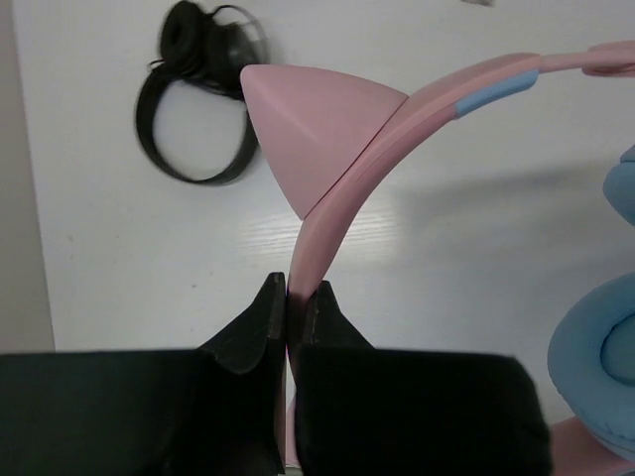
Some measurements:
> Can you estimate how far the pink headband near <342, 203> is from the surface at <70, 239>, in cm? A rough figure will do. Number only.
48
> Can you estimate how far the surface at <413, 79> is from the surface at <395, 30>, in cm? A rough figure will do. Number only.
5
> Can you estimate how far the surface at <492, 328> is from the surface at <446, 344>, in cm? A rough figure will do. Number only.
4
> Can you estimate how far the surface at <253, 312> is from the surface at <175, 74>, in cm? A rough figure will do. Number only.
38
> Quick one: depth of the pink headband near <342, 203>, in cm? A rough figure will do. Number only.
11
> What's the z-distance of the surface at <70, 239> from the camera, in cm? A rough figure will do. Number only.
48
